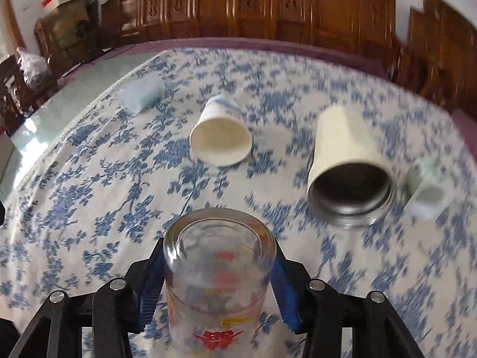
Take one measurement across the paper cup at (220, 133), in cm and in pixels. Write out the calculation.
Real span ≈ 7.0 cm
Edges: (198, 121), (251, 149)
Apparent span = sqrt((251 - 198)^2 + (149 - 121)^2) = 60 px
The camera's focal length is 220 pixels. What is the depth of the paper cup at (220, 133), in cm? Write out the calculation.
Depth = focal length * real span / apparent span = 220 * 7.0 / 60 = 25.7 cm
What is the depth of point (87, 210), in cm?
25.1
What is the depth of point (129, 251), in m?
0.212
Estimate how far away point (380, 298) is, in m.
0.059
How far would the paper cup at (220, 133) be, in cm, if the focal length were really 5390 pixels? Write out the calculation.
Depth = focal length * real span / apparent span = 5390 * 7.0 / 60 = 628.8 cm
